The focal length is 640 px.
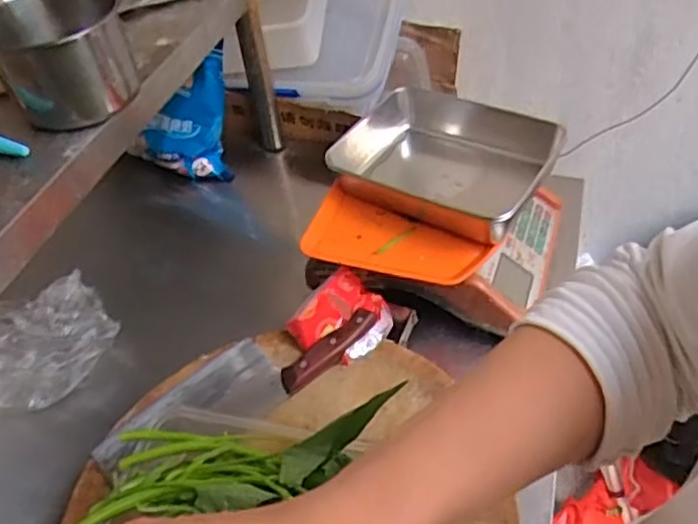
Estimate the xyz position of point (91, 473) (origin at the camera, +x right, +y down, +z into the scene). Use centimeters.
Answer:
(-24.7, 20.4, 65.4)

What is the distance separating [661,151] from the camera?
1.196 meters

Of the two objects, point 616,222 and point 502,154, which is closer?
point 502,154

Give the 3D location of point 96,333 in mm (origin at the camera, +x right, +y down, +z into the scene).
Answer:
(-297, 84, 792)

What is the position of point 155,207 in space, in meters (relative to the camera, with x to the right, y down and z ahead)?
(-0.318, -0.092, 1.088)

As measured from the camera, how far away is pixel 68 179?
0.632m

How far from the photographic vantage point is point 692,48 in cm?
102.9

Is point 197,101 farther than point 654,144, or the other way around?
point 654,144

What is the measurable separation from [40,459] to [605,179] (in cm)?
109.1

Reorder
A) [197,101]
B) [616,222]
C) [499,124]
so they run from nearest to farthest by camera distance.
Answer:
[499,124] → [197,101] → [616,222]

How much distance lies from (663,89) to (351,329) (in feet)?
2.527

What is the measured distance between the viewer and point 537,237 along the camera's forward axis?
0.831 m

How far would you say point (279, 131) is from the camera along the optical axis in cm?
106.6

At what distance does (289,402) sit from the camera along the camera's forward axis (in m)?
0.690

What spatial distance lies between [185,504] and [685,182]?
1100 millimetres

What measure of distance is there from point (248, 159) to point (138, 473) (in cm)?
58.5

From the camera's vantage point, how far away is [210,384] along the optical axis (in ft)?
2.268

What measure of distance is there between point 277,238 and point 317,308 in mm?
475

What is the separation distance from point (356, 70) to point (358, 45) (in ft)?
0.143

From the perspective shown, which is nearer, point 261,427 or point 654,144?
point 261,427

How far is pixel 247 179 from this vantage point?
106.8cm

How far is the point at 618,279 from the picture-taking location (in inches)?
13.20

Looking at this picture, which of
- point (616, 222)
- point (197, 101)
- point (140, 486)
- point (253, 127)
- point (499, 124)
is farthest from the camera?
point (616, 222)
